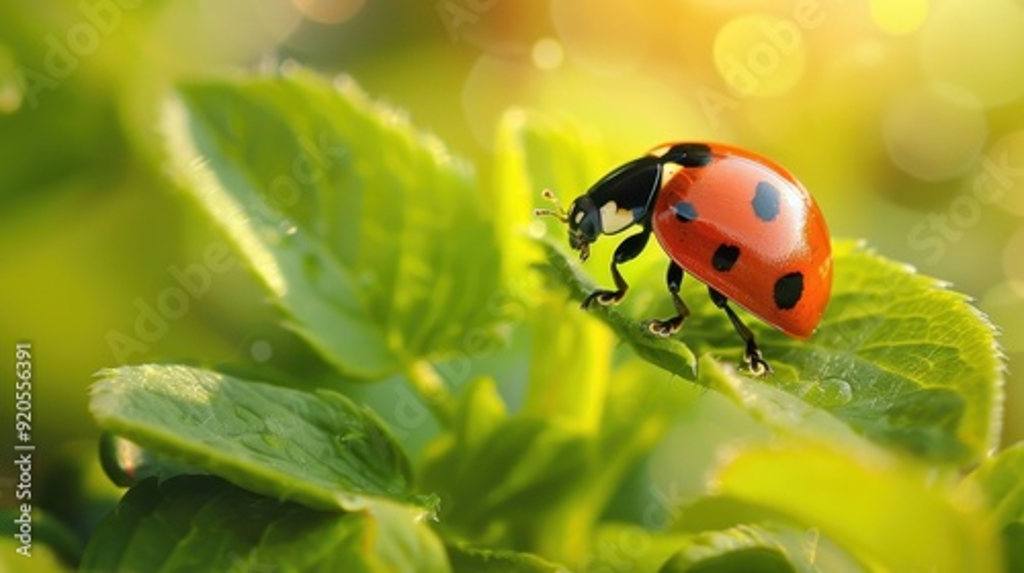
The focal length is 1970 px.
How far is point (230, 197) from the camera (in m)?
0.06
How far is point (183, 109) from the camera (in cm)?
5.7
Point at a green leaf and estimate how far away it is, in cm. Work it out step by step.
Pixel: (852, 355)
Edges: (549, 269), (1000, 387)
Span in the image = √((1000 − 549)² + (387 − 269)²) = 466 px
Physical span ≈ 1.1 cm
Distance = focal length × physical span / span in the image = 1970 × 1.1 / 466 = 4.7 cm
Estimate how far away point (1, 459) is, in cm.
5.6
